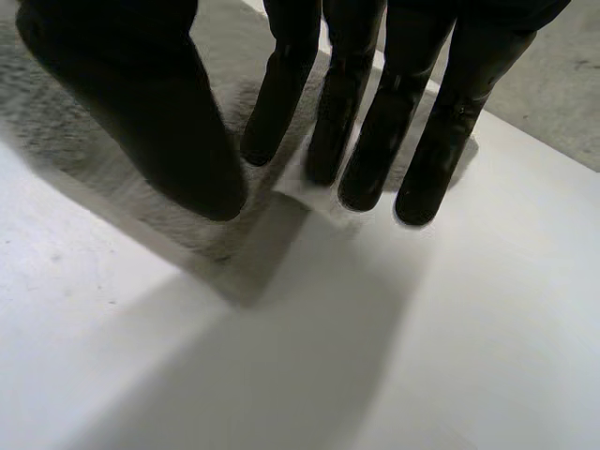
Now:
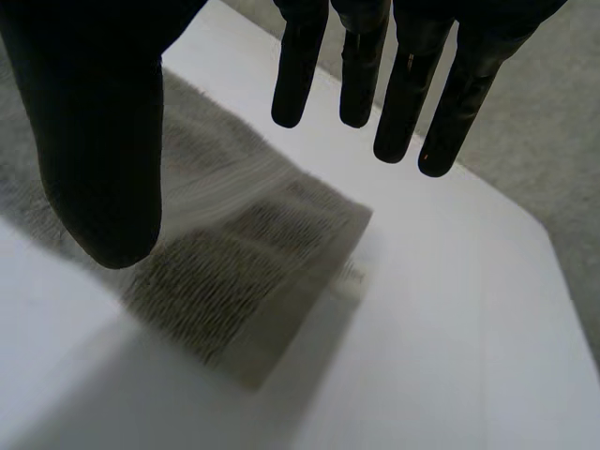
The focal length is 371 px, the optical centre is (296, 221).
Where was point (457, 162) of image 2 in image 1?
[567, 156]
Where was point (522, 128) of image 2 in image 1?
out of view
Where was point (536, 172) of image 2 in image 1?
out of view
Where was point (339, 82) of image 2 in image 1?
hidden
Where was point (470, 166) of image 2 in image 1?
[584, 160]
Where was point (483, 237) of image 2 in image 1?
out of view
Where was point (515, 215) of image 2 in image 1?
out of view
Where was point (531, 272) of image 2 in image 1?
out of view
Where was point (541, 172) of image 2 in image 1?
out of view
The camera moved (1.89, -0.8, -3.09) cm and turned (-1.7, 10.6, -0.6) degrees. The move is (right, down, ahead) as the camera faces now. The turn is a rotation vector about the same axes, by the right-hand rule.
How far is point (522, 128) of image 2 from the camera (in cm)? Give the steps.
Match in image 1: out of view, so can't triangulate
Estimated depth ≈ 57.0 cm
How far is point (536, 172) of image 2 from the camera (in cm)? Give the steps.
Match in image 1: out of view, so can't triangulate
Estimated depth ≈ 58.7 cm
